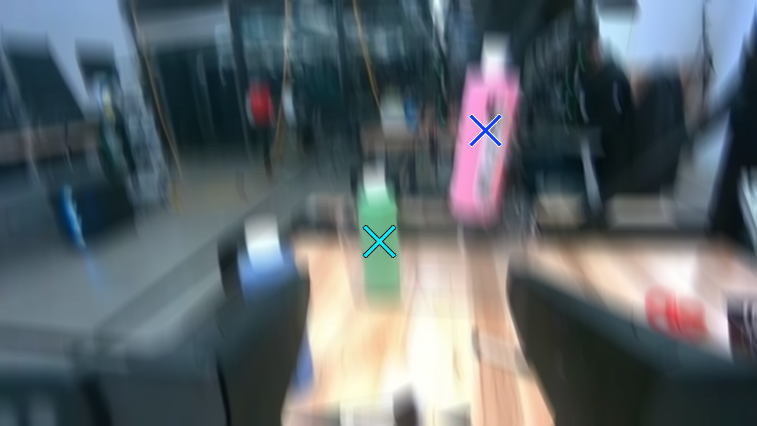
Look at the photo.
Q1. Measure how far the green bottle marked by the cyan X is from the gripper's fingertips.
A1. 37.5 centimetres

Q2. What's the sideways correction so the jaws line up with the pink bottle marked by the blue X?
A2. 8.6 centimetres to the right

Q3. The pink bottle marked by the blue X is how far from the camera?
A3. 35.7 centimetres

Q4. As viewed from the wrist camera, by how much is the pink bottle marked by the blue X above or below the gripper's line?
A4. 0.9 centimetres up

